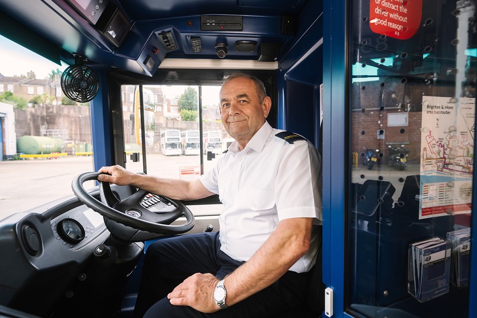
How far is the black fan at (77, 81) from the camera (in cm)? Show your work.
Opposite edges: (78, 54), (78, 102)
Actual size ≈ 36.0 cm
Size in pixels = 102 − 54 = 48 px
Focal length ≈ 260 px
Depth = focal length × actual size ÷ size in pixels = 260 × 36.0 ÷ 48 = 195.0 cm
